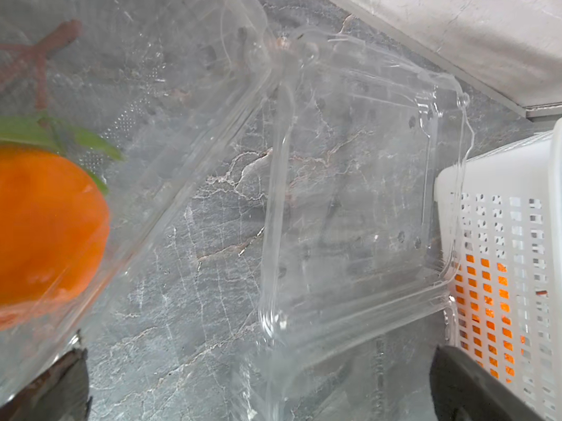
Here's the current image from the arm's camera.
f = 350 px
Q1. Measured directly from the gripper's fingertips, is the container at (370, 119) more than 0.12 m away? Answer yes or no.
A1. Yes

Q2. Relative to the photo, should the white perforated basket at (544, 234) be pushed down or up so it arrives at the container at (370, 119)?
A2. Up

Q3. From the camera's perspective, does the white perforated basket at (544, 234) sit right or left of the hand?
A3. Right

